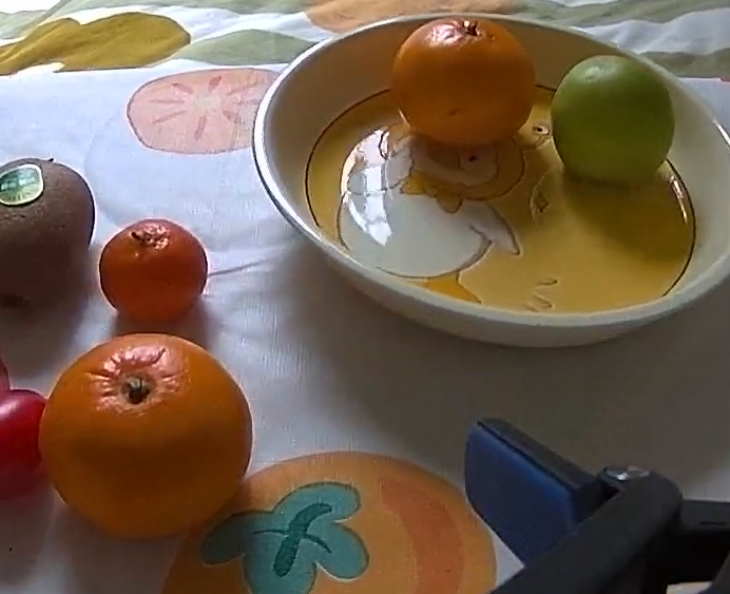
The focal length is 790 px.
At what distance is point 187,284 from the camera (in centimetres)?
25.6

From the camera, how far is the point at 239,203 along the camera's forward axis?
31.2 cm

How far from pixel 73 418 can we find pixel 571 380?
0.158m

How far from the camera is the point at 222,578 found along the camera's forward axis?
0.204 metres

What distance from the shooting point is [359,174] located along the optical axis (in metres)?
0.318

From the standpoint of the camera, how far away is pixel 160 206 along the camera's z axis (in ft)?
1.015

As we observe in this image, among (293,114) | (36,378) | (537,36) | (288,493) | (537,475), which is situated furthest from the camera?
(537,36)

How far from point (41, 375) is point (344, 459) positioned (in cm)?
10.6

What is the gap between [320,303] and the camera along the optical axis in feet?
0.908

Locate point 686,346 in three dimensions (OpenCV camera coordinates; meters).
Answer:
(0.117, 0.019, 0.268)

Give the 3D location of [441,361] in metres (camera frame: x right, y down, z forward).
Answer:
(0.026, 0.021, 0.261)

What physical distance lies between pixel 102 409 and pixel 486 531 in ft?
0.370

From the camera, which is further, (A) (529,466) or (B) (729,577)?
(A) (529,466)

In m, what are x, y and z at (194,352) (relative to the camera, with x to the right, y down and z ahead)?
(-0.046, 0.015, 0.210)

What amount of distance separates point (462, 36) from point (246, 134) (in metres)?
0.107

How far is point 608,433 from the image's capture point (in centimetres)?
24.4

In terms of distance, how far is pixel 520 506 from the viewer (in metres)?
0.118

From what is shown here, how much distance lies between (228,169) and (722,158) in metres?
0.209

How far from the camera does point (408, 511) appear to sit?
22.3 cm

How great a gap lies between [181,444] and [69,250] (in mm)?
104

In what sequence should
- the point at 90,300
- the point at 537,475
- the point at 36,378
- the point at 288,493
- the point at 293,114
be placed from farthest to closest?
the point at 293,114 > the point at 90,300 > the point at 36,378 > the point at 288,493 > the point at 537,475

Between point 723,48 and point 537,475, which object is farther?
point 723,48

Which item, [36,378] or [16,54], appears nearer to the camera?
[36,378]
